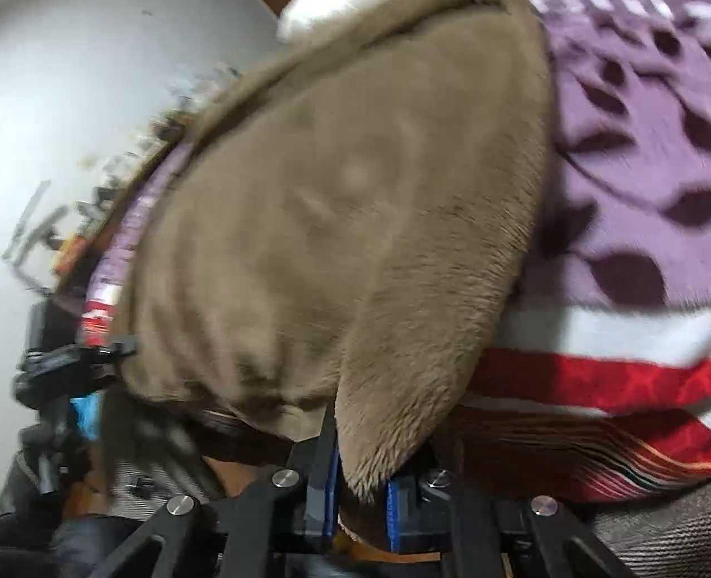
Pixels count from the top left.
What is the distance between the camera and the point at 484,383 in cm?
~11.7 cm
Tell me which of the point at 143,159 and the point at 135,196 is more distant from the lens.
the point at 143,159
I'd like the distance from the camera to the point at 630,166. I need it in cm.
~9.1 cm
